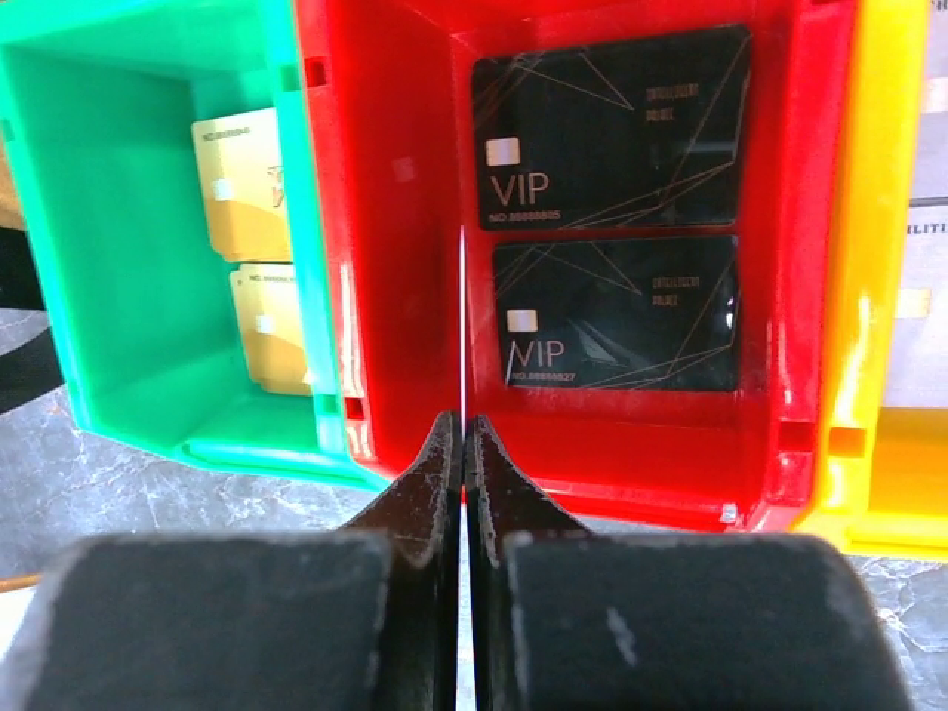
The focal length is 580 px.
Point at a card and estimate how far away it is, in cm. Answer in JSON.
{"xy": [616, 134], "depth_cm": 18.6}
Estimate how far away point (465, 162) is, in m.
0.204
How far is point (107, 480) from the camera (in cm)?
34.9
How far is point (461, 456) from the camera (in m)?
0.113
